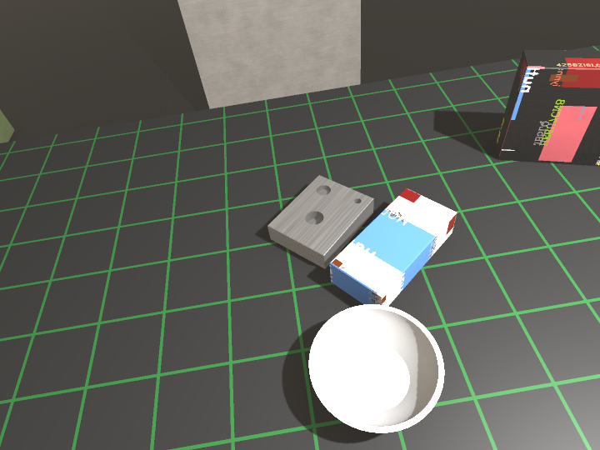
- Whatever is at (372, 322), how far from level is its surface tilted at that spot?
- 53 degrees.
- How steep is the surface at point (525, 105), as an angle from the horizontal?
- 90 degrees.
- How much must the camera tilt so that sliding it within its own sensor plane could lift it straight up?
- 48 degrees.
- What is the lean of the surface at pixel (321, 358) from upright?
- 33 degrees.
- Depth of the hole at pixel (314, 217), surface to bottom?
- 1.0 centimeters.
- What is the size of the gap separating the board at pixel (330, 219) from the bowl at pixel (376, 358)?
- 5.9 centimeters.
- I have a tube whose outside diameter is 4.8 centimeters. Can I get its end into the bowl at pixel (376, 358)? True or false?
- True.
